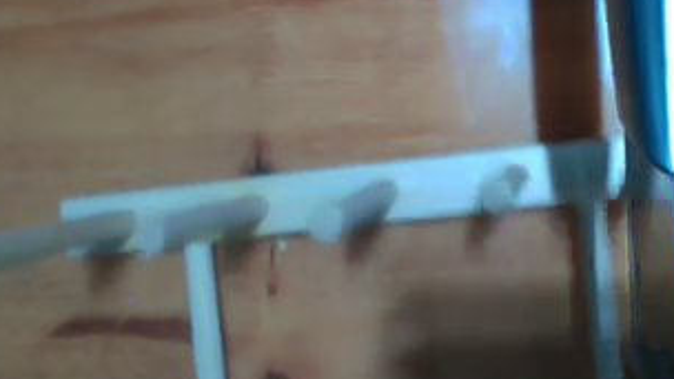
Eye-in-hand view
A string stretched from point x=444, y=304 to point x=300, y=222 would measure 0.056 m.
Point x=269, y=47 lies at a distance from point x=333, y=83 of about 0.025 m.
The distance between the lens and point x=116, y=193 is 0.362 m.
